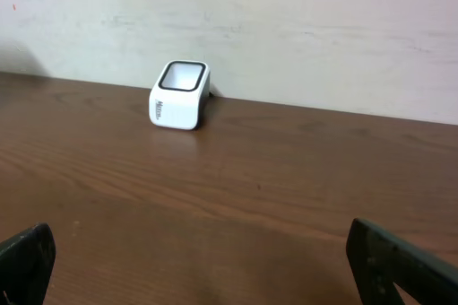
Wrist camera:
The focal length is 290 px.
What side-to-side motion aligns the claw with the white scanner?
Maybe 3.1 cm left.

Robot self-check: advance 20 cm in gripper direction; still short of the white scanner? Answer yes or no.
Yes.

